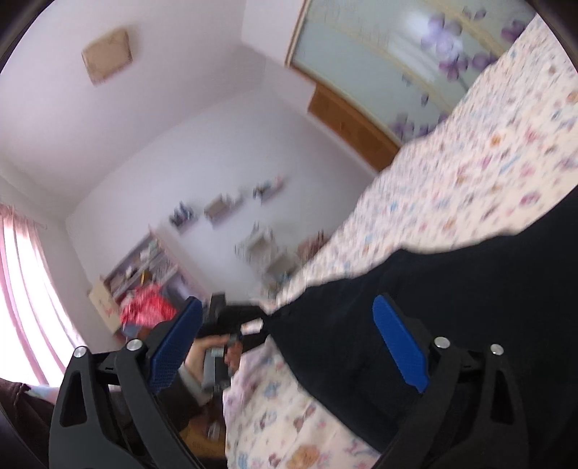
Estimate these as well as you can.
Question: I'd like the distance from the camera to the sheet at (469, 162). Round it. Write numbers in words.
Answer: one foot

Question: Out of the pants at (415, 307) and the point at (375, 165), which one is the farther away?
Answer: the point at (375, 165)

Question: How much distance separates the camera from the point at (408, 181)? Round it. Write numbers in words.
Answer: two feet

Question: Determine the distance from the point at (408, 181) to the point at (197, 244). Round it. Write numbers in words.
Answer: seven feet

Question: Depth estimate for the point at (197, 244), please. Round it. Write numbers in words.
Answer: eight feet

